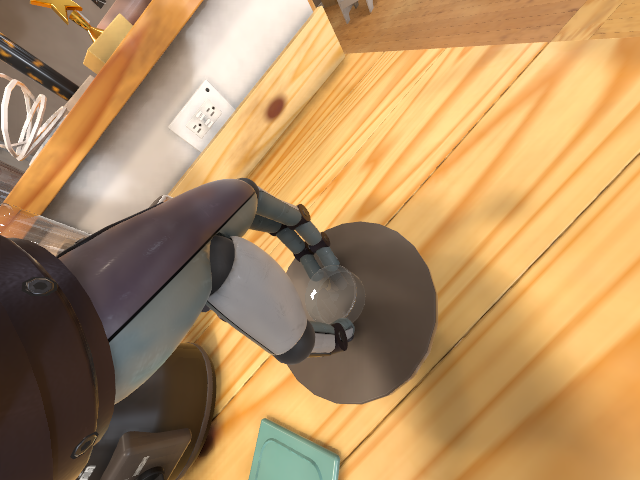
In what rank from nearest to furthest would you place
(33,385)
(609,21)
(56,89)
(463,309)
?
(33,385) → (463,309) → (56,89) → (609,21)

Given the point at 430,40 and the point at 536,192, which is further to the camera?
the point at 430,40

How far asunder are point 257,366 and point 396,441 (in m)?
0.18

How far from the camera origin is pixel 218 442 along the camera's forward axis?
0.924 ft

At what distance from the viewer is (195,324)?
0.41 m

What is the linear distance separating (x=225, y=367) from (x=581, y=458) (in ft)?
1.16

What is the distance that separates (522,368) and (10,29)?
4371 mm

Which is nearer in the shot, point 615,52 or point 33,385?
point 33,385

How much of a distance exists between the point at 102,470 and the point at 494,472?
342 mm

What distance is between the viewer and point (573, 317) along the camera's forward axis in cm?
16.3

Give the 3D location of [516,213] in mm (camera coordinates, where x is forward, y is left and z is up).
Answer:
(209, -180, 24)

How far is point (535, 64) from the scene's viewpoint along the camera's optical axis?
25.8cm

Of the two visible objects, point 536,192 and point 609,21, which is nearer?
point 536,192

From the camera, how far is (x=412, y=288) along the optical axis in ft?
0.54

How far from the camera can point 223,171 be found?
0.50 m

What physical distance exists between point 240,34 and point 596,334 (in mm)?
610

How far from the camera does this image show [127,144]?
412mm

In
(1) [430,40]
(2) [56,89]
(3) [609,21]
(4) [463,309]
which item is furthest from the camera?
(1) [430,40]

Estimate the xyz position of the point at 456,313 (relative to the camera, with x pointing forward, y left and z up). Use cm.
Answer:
(20.2, -12.1, -6.5)

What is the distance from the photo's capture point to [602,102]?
0.21m

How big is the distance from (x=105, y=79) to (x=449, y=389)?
1.870 ft

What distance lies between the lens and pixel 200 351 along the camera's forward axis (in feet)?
1.12

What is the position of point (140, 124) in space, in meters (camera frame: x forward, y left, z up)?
(0.408, 0.321, 0.207)
